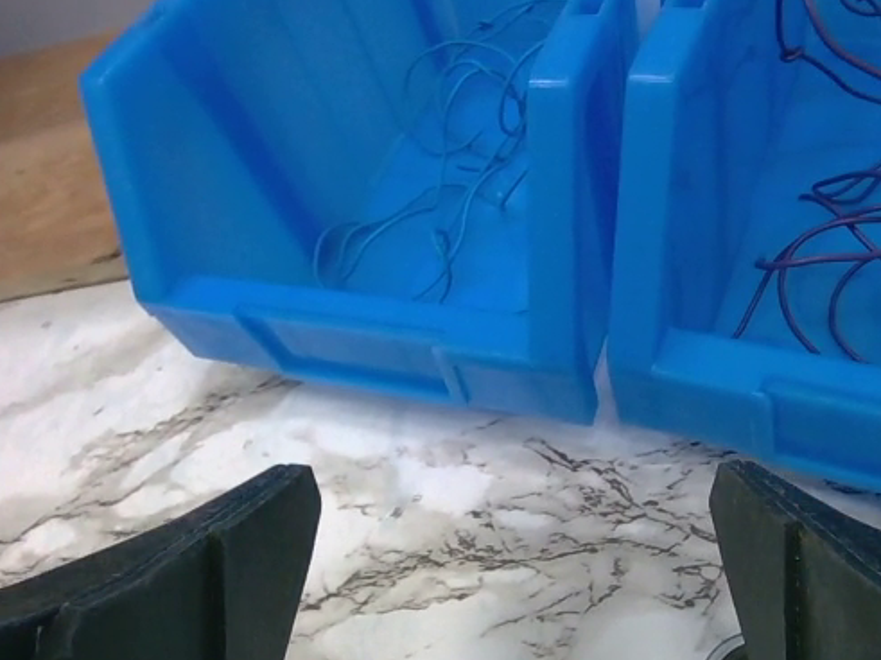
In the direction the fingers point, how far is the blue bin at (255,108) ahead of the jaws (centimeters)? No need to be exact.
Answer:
16 cm
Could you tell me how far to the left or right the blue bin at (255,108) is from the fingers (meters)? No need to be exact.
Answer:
left: 0.09 m
